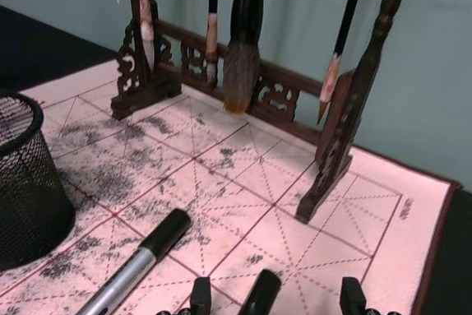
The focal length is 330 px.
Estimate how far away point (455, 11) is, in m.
0.297
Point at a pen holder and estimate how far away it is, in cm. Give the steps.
Location: (37, 211)
Opposite edges: (37, 104), (37, 258)
Span in pixels = 258 - 104 = 154 px
True span ~ 11.2 cm
Distance from the camera = focal length * true span / span in pixels = 330 * 11.2 / 154 = 24.0 cm
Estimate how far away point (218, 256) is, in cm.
26.0
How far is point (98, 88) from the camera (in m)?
0.429
